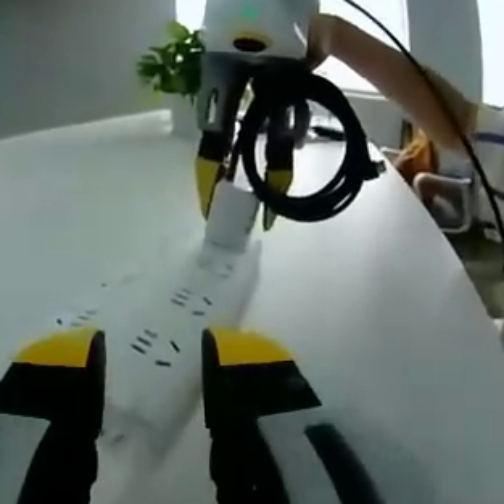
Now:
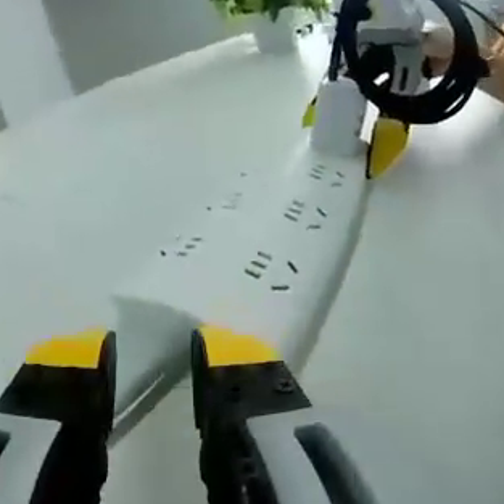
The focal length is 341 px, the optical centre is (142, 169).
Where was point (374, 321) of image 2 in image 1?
hidden
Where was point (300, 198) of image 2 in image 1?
[188, 286]
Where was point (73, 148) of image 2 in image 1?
out of view
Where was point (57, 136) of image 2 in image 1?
out of view
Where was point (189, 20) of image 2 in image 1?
[113, 86]
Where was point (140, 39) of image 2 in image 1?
[62, 96]
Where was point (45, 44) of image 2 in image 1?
out of view
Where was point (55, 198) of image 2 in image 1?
out of view
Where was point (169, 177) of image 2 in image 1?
[68, 248]
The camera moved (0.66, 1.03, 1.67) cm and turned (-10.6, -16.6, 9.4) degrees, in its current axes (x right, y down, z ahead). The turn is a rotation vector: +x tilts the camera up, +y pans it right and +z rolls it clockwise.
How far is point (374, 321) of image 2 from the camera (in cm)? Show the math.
Match in image 1: hidden, so can't triangulate
Depth ~ 11.4 cm
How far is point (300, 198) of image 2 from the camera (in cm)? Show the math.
Match in image 1: (188, 286)
Lens distortion: too large to triangulate
Depth ~ 18.4 cm
